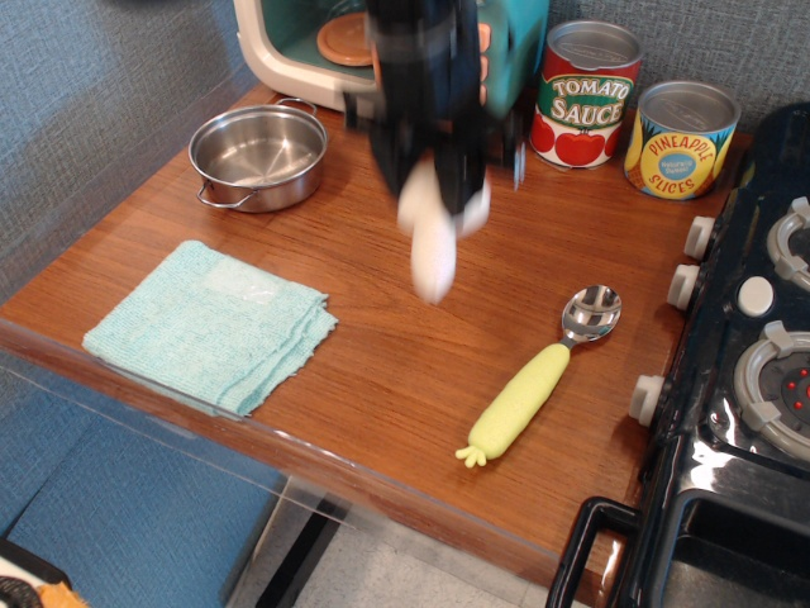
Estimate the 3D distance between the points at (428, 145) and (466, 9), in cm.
6.7
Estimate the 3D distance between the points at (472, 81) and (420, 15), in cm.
6.3
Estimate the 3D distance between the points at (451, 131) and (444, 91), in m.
0.018
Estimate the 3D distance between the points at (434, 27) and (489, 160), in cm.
7.1
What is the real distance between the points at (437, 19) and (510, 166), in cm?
7.5
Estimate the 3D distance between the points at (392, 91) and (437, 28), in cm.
3.7
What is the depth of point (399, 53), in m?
0.323
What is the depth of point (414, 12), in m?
0.312
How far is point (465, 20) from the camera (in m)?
0.343
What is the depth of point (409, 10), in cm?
31.2
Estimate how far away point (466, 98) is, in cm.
36.9
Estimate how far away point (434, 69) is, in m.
0.334
